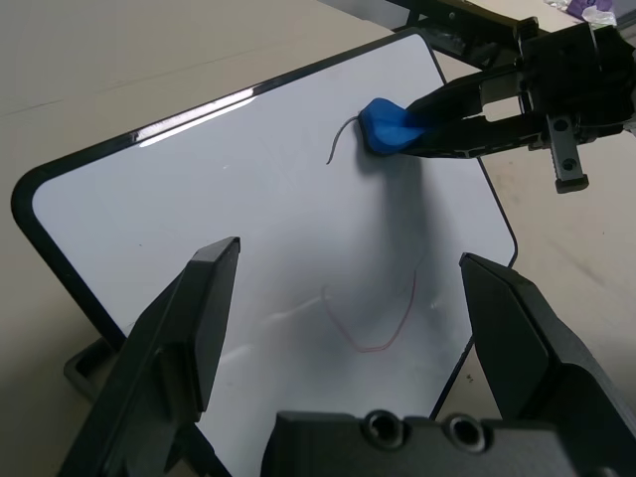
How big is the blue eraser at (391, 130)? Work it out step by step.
True span ≈ 3.1 cm
Opposite edges: (368, 105), (406, 147)
Span in the image = √((406 − 368)² + (147 − 105)²) = 57 px
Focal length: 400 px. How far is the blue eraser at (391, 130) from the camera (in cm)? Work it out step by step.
Depth = focal length × true span ÷ span in the image = 400 × 3.1 ÷ 57 = 21.8 cm
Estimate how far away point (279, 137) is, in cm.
16.9
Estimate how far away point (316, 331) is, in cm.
17.5
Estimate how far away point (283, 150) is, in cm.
17.0
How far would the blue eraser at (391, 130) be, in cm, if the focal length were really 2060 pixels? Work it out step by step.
Depth = focal length × true span ÷ span in the image = 2060 × 3.1 ÷ 57 = 112.0 cm
